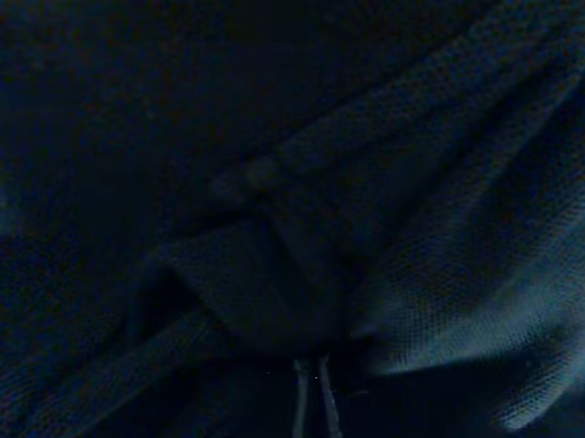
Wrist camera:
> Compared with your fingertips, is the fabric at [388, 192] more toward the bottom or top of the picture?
Top
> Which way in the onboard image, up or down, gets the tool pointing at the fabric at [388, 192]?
Up
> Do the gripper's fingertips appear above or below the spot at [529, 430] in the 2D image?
Above
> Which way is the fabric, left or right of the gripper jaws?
Right
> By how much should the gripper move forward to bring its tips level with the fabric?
5 mm
